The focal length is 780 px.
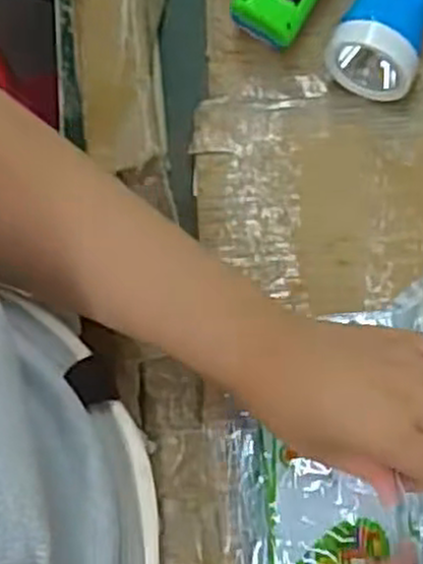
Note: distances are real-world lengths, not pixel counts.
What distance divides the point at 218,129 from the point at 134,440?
0.214 m

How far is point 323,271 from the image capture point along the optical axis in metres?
0.467

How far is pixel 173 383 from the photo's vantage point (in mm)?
457

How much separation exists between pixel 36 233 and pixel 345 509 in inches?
8.71

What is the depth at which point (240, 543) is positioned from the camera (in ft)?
1.400

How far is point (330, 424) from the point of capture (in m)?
0.372

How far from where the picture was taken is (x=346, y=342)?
0.382 meters

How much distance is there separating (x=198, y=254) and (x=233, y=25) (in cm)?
19.6

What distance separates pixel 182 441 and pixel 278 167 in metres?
0.176

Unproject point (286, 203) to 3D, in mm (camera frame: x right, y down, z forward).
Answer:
(46, -47, 476)

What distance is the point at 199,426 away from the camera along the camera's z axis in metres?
0.449

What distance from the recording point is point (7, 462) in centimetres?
20.6

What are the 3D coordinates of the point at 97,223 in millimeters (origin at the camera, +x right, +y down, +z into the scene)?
(-50, -26, 360)

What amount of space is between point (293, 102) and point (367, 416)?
219 millimetres

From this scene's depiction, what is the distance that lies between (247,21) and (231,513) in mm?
292

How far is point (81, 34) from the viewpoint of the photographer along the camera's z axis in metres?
0.526

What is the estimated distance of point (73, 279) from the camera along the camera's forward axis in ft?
1.187

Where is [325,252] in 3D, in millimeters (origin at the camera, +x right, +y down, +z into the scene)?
(70, -17, 469)
